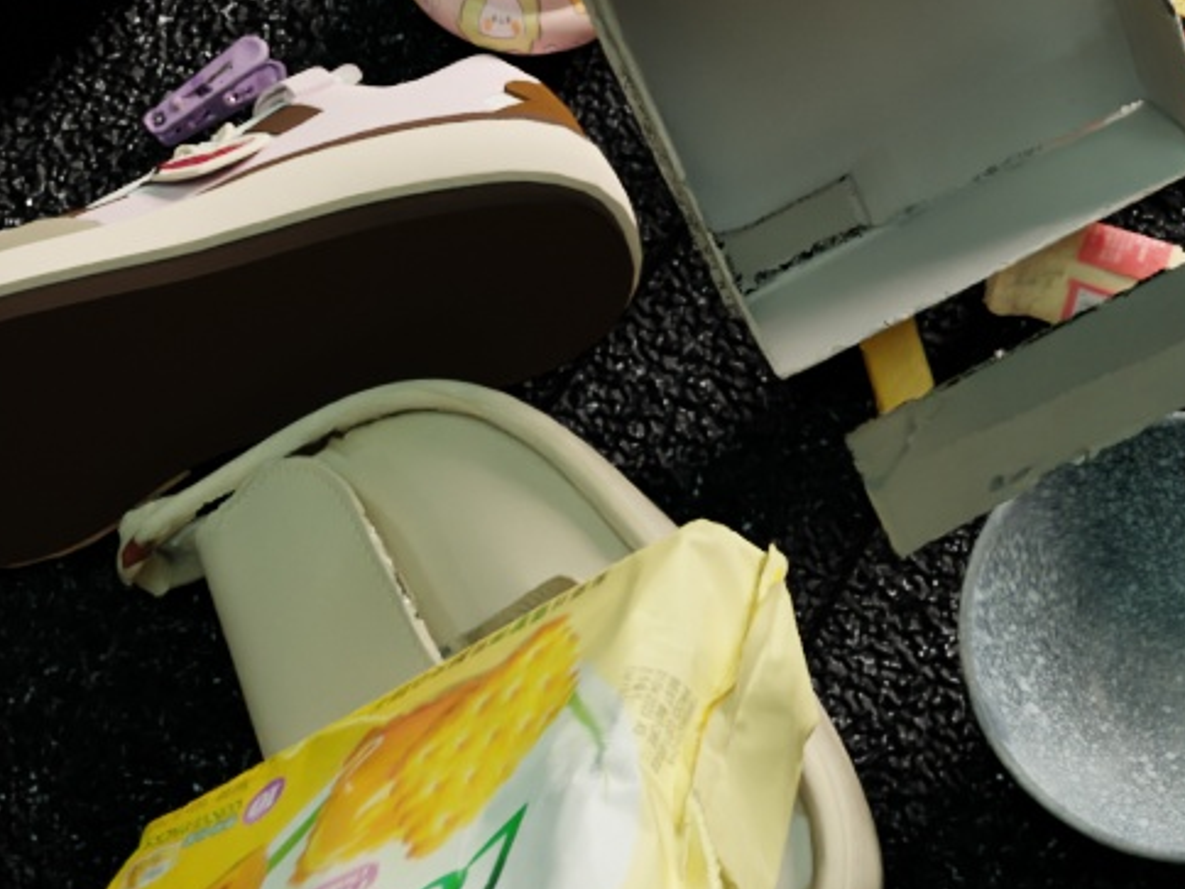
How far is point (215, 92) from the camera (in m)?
0.777
